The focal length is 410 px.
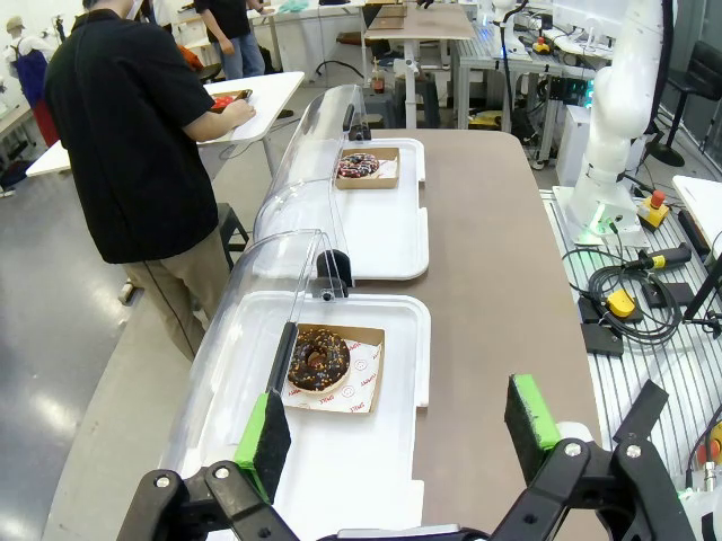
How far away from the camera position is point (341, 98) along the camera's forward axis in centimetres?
82.0

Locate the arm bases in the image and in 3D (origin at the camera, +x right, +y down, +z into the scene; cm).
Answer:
[601,216], at (59.0, -14.2, 86.9)

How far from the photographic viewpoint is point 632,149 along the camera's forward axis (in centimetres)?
184.0

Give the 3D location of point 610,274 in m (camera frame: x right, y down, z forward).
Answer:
(0.577, -0.002, 0.817)

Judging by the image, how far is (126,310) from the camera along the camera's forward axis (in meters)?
1.904

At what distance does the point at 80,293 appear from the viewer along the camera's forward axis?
79.01 inches

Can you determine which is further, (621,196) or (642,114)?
(621,196)

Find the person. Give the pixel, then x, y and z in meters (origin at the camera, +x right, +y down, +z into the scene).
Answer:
[135,147], at (-0.479, -0.275, 0.756)

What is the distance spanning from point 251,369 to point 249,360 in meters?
0.017

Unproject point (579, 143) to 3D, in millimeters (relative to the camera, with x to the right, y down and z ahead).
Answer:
(1221, -731, 1965)

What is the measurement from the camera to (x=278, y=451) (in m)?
0.130

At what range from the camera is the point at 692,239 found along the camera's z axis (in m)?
0.845

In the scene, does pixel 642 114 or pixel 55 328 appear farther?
pixel 55 328

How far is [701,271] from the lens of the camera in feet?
2.551

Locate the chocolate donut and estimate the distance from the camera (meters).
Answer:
(318,356), 0.551 meters

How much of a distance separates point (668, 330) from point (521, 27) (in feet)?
8.019

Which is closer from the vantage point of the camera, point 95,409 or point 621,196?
point 621,196

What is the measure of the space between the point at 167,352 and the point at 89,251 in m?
1.119

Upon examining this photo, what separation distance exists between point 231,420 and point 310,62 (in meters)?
3.961

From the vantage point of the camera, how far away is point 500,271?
0.672m
